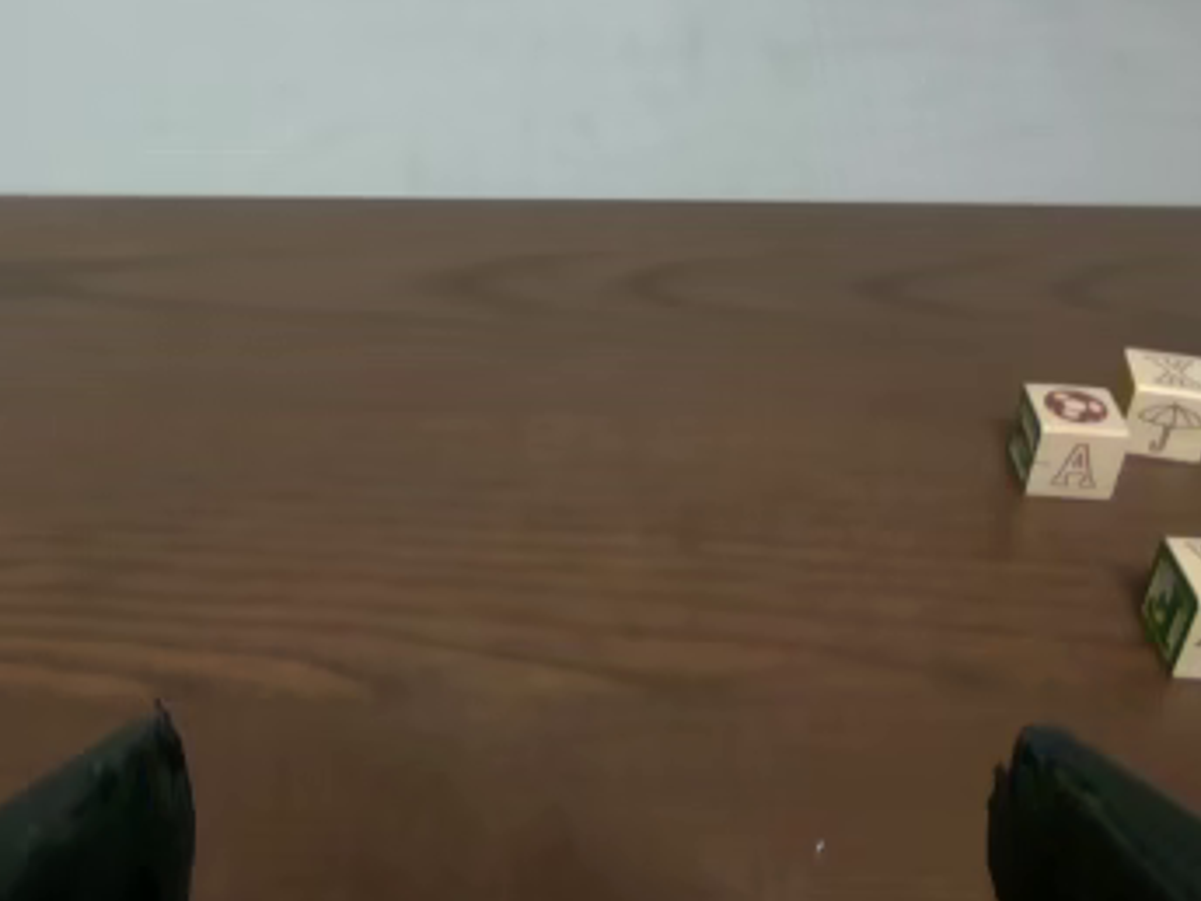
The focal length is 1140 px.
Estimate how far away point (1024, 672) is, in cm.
33.1
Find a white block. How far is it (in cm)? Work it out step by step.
Position in the image: (1171, 378)
Edges: (1173, 354), (1173, 459)
Apparent size = 459 − 354 = 105 px
True size ≈ 3.9 cm
Distance = focal length × true size ÷ apparent size = 1140 × 3.9 ÷ 105 = 42.3 cm
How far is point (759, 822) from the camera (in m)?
0.286
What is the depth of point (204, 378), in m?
0.457
